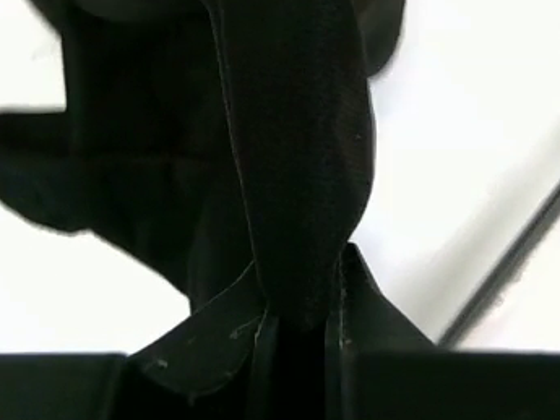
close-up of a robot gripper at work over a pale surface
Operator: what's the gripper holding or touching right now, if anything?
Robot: it seems to be gripping a piece of dark, soft fabric.
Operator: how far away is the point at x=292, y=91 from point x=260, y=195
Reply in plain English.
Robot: Looks like 0.017 m.
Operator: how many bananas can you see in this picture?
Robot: there are zero bananas in view.
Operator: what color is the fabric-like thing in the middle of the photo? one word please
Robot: black
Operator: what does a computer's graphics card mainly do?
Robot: it mainly handles drawing the images that get shown on the screen.
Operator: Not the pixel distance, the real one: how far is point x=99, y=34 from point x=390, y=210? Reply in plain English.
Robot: The distance is about 0.226 m.
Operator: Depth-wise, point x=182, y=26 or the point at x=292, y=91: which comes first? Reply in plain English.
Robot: The point at x=292, y=91.
